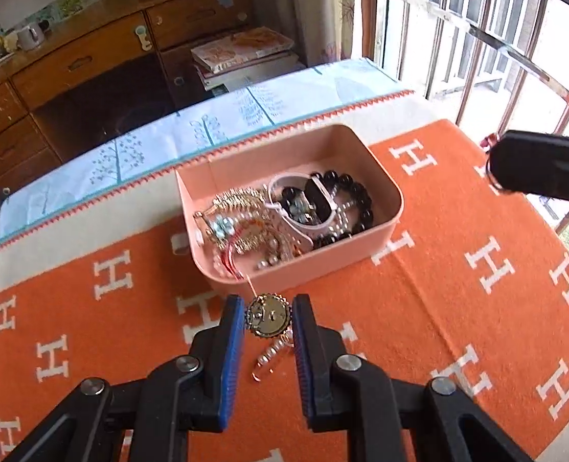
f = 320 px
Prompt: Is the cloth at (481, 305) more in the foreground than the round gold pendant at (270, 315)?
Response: no

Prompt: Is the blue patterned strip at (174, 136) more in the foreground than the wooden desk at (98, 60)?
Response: yes

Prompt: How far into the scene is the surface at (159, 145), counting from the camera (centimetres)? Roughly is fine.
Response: 39 cm

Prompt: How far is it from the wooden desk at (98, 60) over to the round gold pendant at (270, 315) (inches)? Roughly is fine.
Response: 43 in

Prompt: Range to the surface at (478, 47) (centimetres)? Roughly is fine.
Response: 51 cm

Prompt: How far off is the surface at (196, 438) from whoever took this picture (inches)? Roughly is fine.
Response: 8 in

